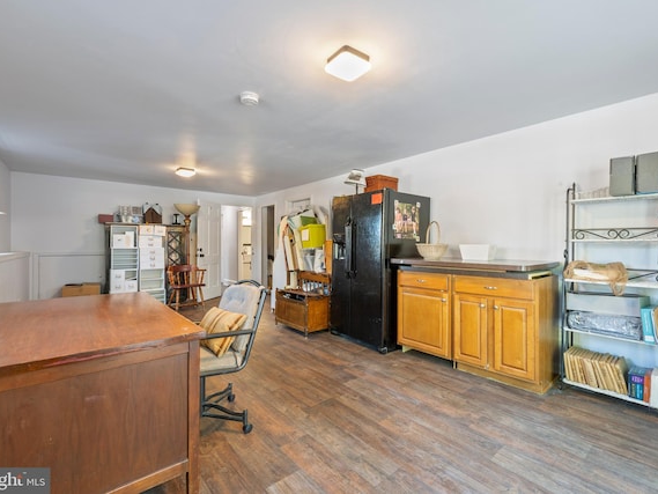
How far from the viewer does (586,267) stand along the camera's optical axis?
2.59 metres

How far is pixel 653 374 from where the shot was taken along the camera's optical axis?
232 cm

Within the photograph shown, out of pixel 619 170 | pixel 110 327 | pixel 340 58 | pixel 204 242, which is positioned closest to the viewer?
pixel 110 327

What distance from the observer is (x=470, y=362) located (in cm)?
305

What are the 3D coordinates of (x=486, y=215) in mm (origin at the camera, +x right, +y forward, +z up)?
(1770, 3616, 351)

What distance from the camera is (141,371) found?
1.47 meters

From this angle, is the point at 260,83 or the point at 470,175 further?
the point at 470,175

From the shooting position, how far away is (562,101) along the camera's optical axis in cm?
268

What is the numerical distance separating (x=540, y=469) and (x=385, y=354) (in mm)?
1975

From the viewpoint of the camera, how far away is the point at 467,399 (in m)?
2.60

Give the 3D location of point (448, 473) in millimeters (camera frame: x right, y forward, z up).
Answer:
(657, 1777, -1245)

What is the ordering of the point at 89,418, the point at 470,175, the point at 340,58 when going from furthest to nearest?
1. the point at 470,175
2. the point at 340,58
3. the point at 89,418

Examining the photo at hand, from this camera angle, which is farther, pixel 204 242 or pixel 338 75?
pixel 204 242

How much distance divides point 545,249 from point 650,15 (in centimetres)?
198

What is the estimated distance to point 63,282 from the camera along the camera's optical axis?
6.14 meters

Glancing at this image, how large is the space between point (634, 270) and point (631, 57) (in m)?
1.61

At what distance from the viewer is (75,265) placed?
246 inches

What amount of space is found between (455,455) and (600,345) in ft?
6.17

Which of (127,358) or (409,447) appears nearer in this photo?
(127,358)

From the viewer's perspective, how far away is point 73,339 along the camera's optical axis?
1.47m

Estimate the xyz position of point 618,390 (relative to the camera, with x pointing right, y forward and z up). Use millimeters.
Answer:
(2234, 2451, -1106)

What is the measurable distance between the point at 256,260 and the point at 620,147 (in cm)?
701

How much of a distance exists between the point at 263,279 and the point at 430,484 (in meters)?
6.71
